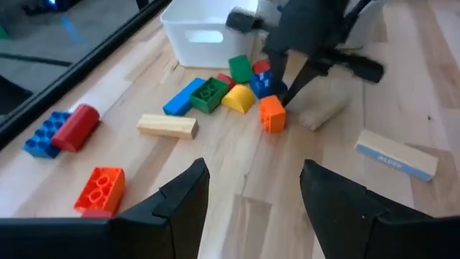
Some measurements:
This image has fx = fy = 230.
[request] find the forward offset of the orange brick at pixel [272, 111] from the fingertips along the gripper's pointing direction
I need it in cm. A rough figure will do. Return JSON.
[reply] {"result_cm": 17}
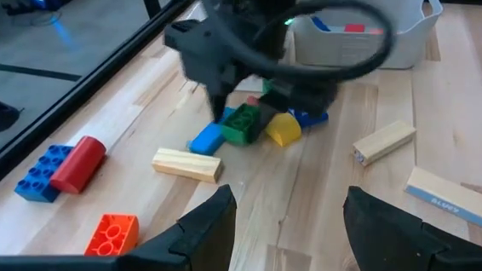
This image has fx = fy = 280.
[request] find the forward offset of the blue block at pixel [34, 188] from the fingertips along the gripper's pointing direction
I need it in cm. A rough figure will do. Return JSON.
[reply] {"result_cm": 15}
